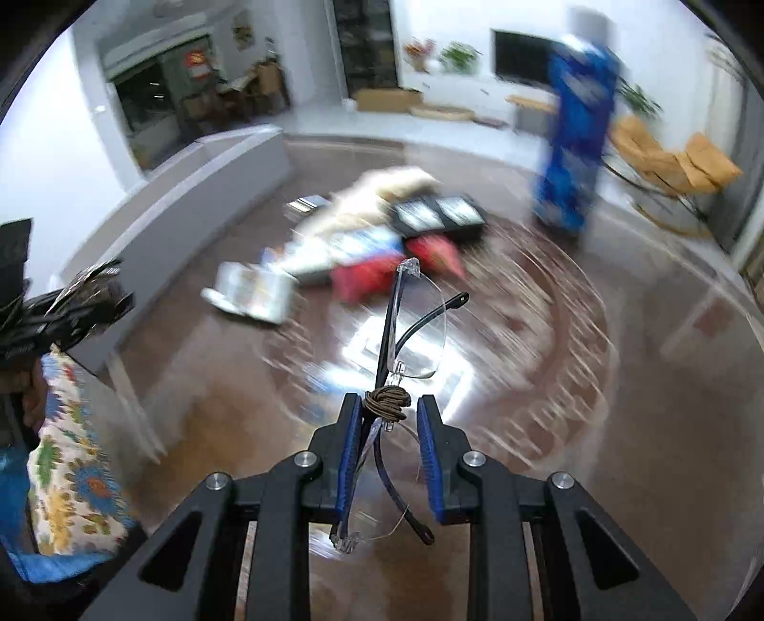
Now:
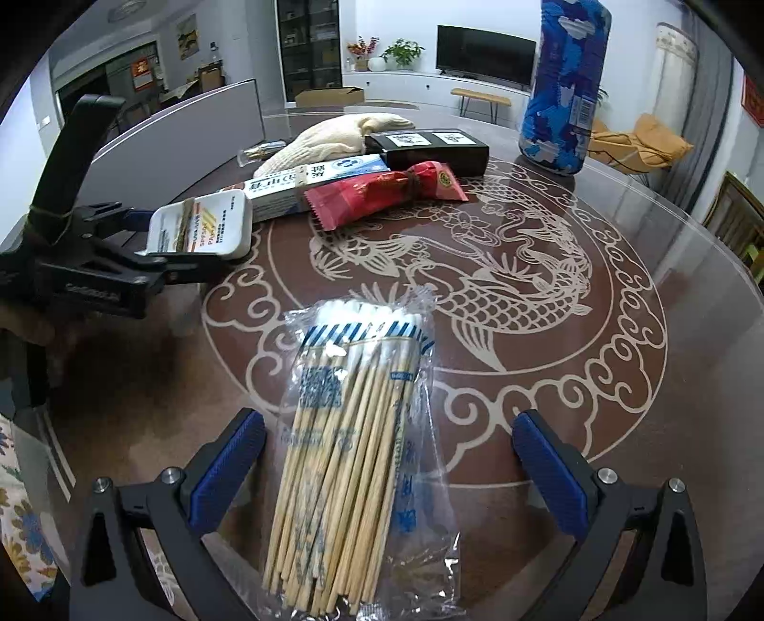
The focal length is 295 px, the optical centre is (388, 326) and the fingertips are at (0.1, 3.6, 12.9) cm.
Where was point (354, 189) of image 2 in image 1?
[367, 271]
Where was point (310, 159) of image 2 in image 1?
[337, 229]
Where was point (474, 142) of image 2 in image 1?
[477, 215]
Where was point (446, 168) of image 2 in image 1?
[447, 245]
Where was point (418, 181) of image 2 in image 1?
[420, 262]
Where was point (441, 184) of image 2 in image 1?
[439, 263]
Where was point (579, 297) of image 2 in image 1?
[527, 374]
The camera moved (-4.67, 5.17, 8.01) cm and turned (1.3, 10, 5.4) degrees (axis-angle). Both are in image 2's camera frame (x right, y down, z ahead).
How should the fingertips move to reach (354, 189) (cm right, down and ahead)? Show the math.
In image 1: (367, 271)
Lens distortion: too large to triangulate
Estimated depth ≈ 17.9 cm
Right of the camera ≈ -2.2 cm
Down from the camera ≈ -9.1 cm
Offset = (right, down, depth) - fingertips = (-2.2, -9.1, 17.9) - (0.1, 3.6, 12.9) = (-2.3, -12.7, 5.0) cm
Would closing now pinch that exact spot? no
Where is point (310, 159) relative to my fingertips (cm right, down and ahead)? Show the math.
In image 1: (337, 229)
Lens distortion: too large to triangulate
Estimated depth ≈ 20.8 cm
Right of the camera ≈ -6.4 cm
Down from the camera ≈ -13.7 cm
Offset = (right, down, depth) - fingertips = (-6.4, -13.7, 20.8) - (0.1, 3.6, 12.9) = (-6.5, -17.3, 7.9) cm
Would closing now pinch that exact spot? no
